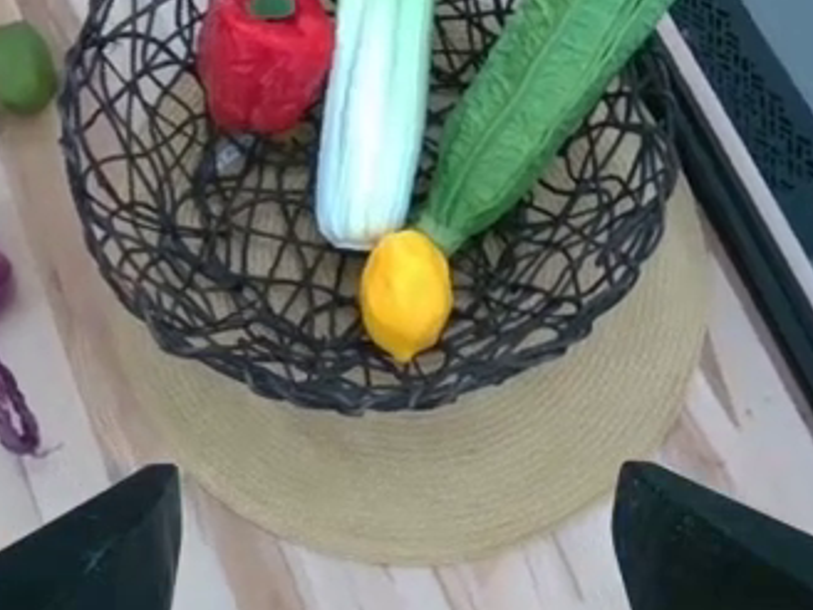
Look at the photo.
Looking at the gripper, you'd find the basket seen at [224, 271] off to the left in this shot.
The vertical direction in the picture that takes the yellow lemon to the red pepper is up.
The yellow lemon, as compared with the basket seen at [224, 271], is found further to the right in the image.
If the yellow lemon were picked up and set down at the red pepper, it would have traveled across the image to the left.
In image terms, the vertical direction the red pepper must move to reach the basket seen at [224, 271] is down.
